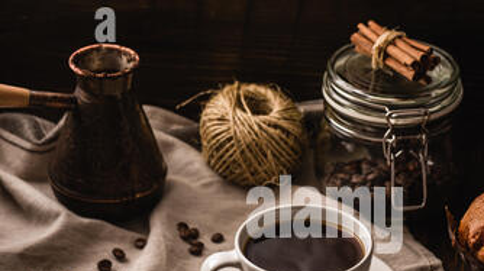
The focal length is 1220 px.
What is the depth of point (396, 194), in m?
0.959
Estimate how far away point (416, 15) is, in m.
1.035
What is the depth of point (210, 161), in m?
1.023
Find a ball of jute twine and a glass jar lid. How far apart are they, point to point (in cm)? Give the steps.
Ball of jute twine: pixel (251, 134), depth: about 99.9 cm
Glass jar lid: pixel (389, 90), depth: about 95.4 cm
Gap in the image plane: about 11.5 cm
Depth gap = 99.9 - 95.4 = 4.5 cm
Total distance = sqrt(gap in the image plane^2 + depth gap^2) = sqrt(11.5^2 + 4.5^2) = 12.3 cm
